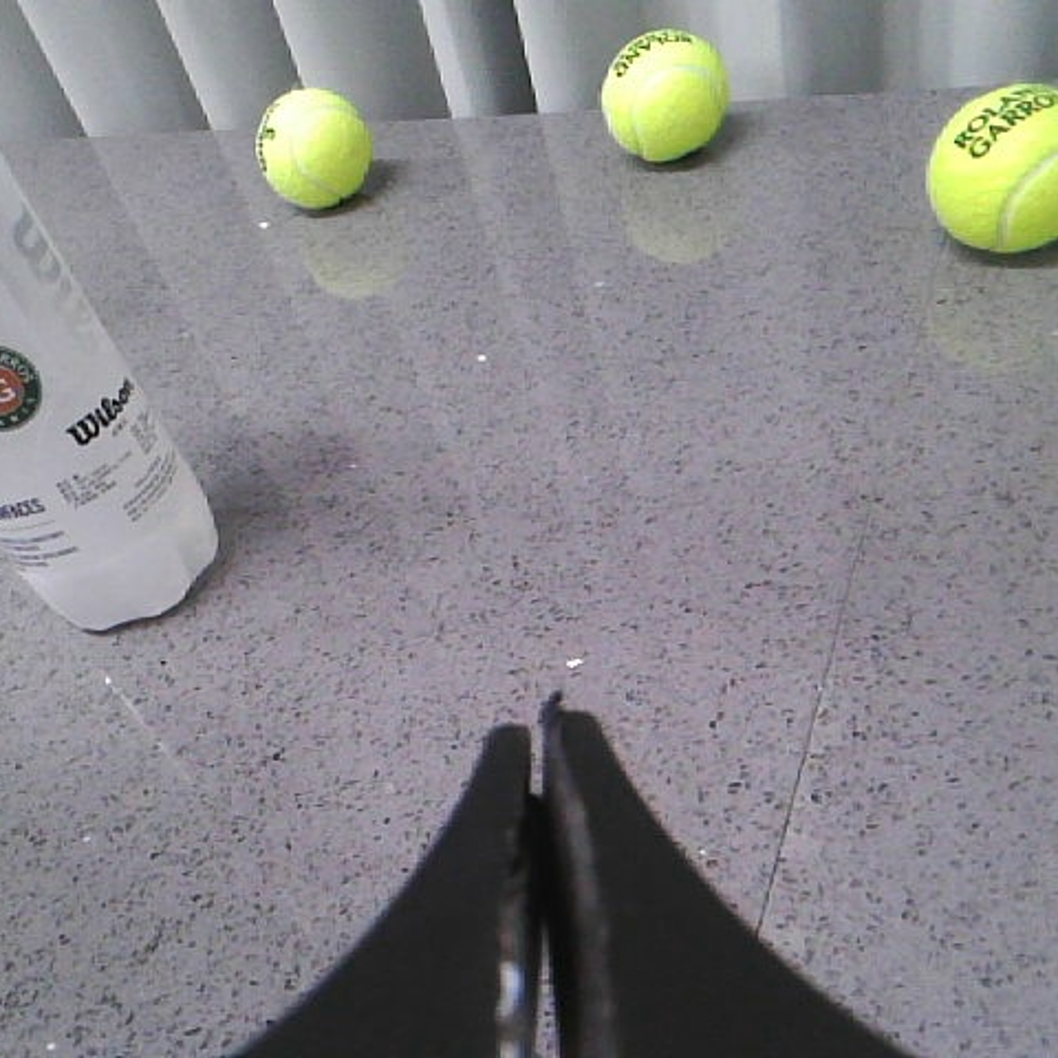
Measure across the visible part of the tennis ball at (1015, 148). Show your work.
True span ≈ 6.7 cm
Edge pixels: (1015, 84), (1015, 252)
Span in pixels = 252 − 84 = 168 px
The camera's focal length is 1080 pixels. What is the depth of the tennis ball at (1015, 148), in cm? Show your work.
Depth = focal length × true span ÷ span in pixels = 1080 × 6.7 ÷ 168 = 43.1 cm
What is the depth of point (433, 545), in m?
0.423
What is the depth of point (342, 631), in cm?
39.8
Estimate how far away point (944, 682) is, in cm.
32.4
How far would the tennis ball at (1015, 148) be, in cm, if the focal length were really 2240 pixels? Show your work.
Depth = focal length × true span ÷ span in pixels = 2240 × 6.7 ÷ 168 = 89.3 cm
